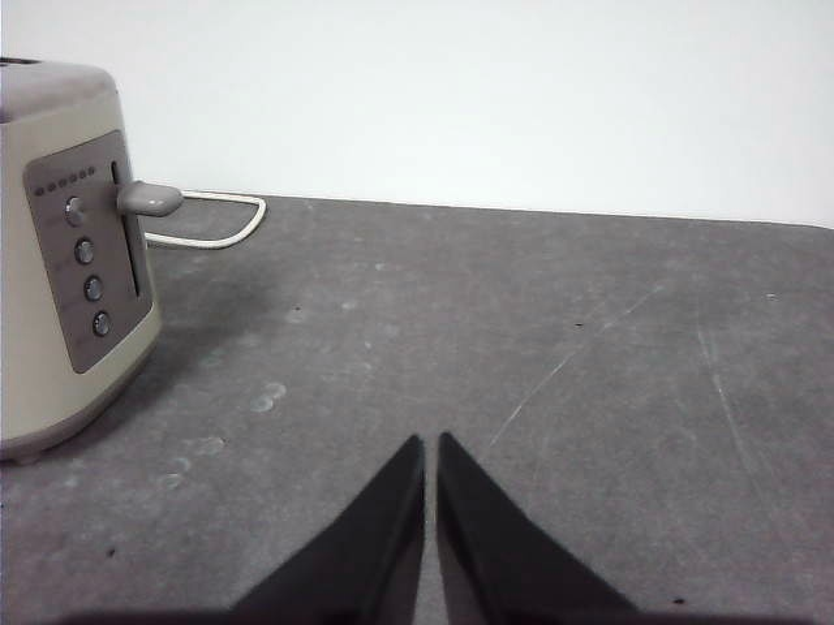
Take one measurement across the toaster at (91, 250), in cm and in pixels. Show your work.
True size ~ 18.1 cm
Opposite edges: (91, 68), (91, 419)
Apparent size = 419 - 68 = 351 px
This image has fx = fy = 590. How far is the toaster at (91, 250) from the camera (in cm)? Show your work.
Depth = focal length * true size / apparent size = 590 * 18.1 / 351 = 30.4 cm
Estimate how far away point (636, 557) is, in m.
0.275
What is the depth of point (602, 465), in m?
0.329
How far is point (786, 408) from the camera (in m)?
0.387
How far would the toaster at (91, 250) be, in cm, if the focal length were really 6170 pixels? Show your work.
Depth = focal length * true size / apparent size = 6170 * 18.1 / 351 = 318.2 cm
